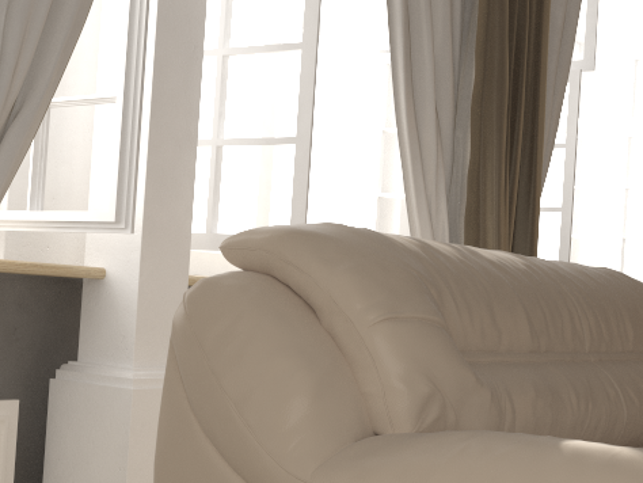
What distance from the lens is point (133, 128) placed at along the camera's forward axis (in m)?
2.82

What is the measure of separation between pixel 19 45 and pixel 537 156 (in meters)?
2.23

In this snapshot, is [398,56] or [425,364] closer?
[425,364]

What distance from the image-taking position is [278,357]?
6.50 feet

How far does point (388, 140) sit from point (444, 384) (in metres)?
3.10

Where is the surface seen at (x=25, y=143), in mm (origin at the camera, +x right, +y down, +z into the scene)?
(-572, -189, 2333)

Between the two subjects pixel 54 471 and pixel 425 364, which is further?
pixel 54 471

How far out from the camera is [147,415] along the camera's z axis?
10.2 feet

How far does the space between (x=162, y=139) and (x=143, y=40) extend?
0.43 meters

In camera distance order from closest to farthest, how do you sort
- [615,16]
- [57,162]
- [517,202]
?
[57,162]
[517,202]
[615,16]

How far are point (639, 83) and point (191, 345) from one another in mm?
5088

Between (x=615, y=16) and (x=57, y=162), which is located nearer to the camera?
(x=57, y=162)

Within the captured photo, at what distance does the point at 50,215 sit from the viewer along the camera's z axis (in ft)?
9.64

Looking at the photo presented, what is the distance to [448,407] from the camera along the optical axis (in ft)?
6.65

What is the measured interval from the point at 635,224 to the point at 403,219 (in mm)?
2091

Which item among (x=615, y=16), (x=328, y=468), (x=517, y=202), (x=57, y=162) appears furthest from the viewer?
(x=615, y=16)

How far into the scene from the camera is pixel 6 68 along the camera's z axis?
7.47 feet

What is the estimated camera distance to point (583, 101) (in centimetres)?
682

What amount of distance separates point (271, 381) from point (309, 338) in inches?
4.3

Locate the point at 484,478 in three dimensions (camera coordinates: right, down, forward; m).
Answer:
(0.24, 0.34, 1.73)

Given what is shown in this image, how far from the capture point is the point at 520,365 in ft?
7.79

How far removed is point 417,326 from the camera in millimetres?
2033

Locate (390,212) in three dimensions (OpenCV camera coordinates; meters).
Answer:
(0.29, -0.12, 5.02)
